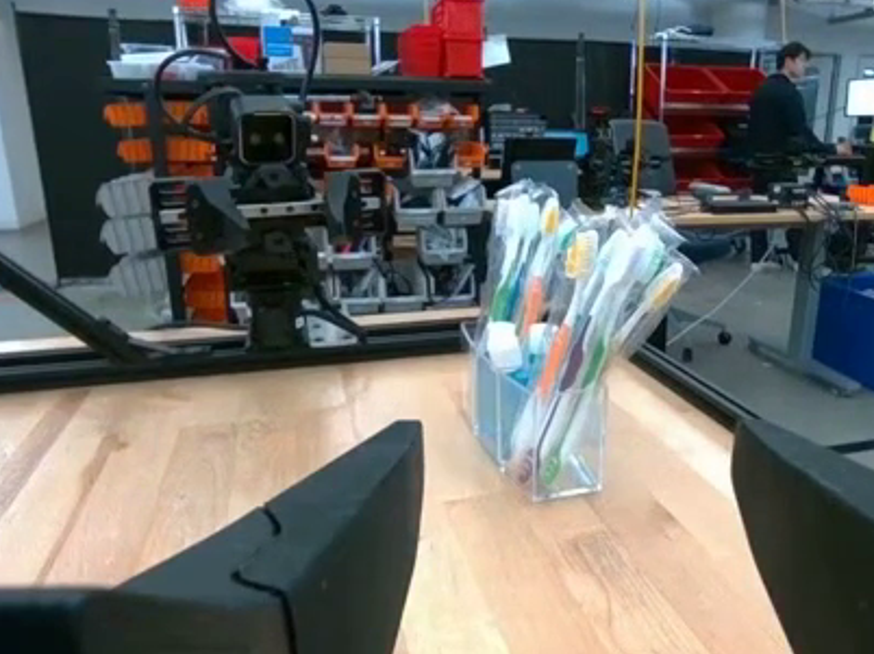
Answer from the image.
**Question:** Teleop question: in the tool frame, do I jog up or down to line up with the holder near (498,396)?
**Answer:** Down.

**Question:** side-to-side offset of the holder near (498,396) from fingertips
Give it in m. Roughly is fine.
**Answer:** Left 0.02 metres.

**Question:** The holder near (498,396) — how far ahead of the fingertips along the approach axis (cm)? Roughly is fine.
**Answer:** ~37 centimetres.

